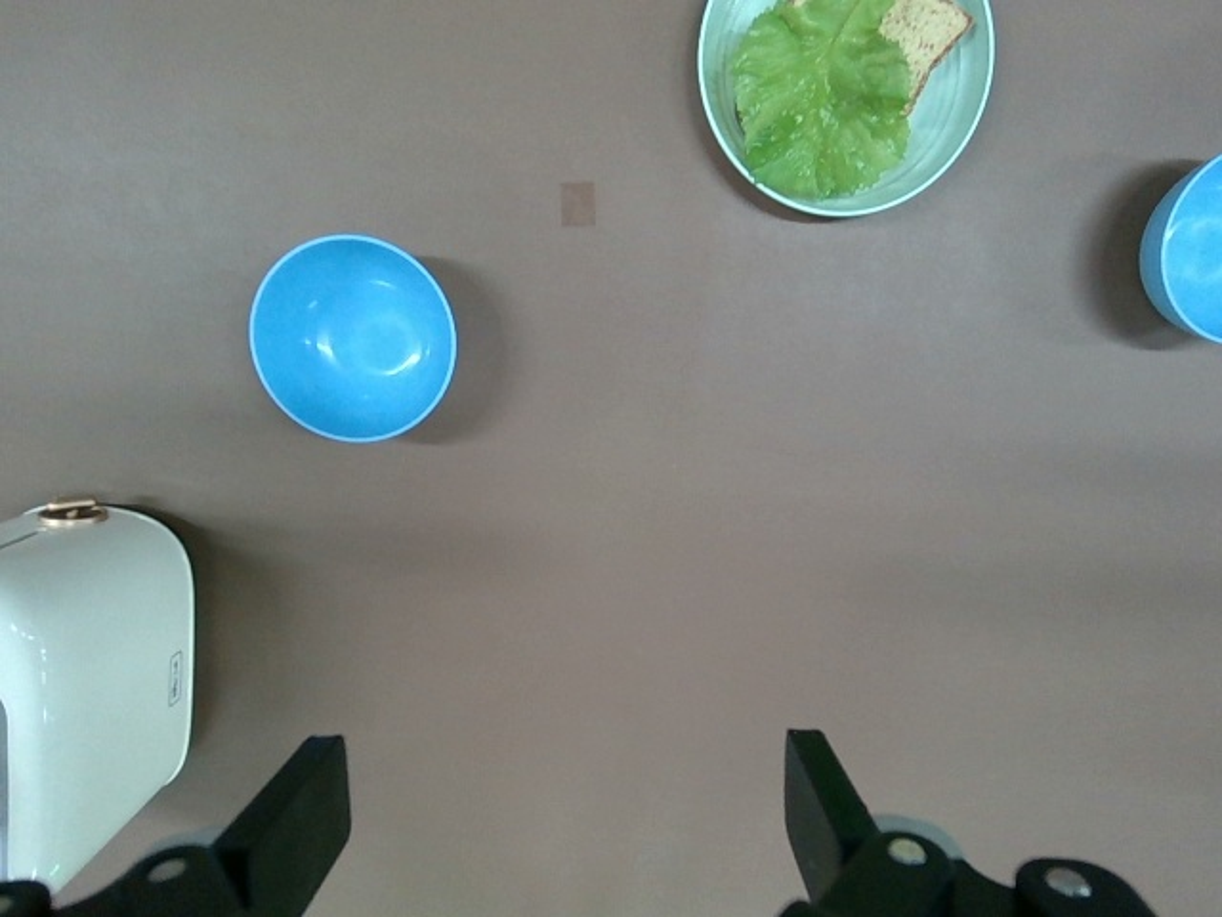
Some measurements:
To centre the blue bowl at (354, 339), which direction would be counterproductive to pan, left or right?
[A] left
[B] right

B

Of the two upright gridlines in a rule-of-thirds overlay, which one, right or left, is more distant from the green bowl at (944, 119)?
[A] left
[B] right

A

